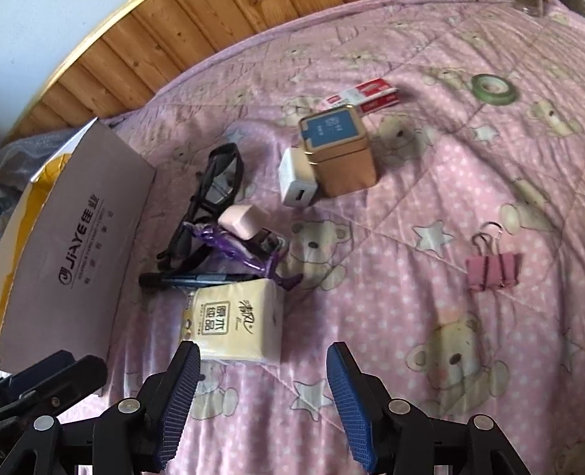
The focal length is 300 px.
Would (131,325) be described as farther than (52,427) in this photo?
Yes

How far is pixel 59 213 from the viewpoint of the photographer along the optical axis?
23.4cm

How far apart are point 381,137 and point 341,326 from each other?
0.553 ft

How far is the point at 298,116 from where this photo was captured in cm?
31.3

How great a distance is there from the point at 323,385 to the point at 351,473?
5.9cm

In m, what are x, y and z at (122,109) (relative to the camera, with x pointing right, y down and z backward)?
(-0.406, -0.333, -0.612)

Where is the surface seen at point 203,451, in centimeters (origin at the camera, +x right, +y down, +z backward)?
(-6.0, 15.2, -16.7)

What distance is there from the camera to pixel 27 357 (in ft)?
0.554

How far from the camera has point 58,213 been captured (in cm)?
23.3

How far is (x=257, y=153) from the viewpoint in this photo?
1.012 ft

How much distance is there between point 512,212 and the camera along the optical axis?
0.165 m

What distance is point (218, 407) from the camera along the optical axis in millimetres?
183

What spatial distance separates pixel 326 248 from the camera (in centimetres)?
21.7

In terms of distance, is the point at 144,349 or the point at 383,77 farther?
the point at 383,77

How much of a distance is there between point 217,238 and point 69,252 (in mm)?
165

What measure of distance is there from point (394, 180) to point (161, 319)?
231mm

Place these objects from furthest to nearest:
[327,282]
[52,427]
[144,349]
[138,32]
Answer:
[138,32] > [144,349] > [327,282] > [52,427]

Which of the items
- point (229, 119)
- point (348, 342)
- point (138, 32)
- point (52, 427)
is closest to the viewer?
point (52, 427)

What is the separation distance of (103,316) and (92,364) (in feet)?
0.569

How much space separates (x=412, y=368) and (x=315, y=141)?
0.535ft

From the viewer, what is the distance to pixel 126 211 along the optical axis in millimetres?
326

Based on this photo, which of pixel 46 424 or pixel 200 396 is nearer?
pixel 46 424

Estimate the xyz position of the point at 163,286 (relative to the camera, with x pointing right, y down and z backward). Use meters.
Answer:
(-0.122, 0.045, -0.263)
